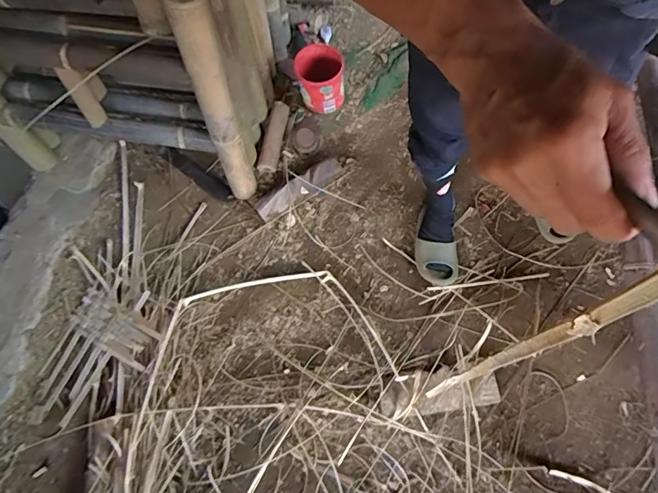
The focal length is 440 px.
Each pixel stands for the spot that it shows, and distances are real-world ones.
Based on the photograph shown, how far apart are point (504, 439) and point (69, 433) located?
107.0cm

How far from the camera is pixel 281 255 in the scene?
1254 millimetres

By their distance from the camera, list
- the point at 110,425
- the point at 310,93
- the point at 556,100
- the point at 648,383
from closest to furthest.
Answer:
the point at 556,100
the point at 648,383
the point at 110,425
the point at 310,93

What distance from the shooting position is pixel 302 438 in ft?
3.72

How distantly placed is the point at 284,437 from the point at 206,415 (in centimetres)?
21.6

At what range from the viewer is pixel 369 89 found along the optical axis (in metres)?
1.34

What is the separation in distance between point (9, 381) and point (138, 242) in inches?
17.87

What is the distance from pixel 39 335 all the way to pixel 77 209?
35.7cm

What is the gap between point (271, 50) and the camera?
51.94 inches

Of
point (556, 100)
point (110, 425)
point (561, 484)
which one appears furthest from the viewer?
point (110, 425)

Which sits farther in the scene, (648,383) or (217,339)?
(217,339)

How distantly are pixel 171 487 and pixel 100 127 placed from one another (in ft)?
2.96

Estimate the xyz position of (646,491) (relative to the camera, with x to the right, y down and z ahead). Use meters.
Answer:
(0.738, 0.568, 0.980)

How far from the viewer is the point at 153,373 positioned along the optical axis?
1.17m

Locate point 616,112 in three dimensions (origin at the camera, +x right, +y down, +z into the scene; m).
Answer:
(0.144, -0.067, 0.203)

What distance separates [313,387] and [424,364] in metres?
0.29

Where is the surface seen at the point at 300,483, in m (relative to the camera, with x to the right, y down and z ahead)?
(-0.064, 0.580, 1.116)

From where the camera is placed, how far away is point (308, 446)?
1.13m

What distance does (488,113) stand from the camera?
0.758 feet

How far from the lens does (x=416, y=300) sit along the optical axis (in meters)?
1.18

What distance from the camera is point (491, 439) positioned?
1.06 metres

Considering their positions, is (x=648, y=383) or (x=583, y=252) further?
(x=583, y=252)

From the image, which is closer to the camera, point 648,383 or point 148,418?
point 648,383
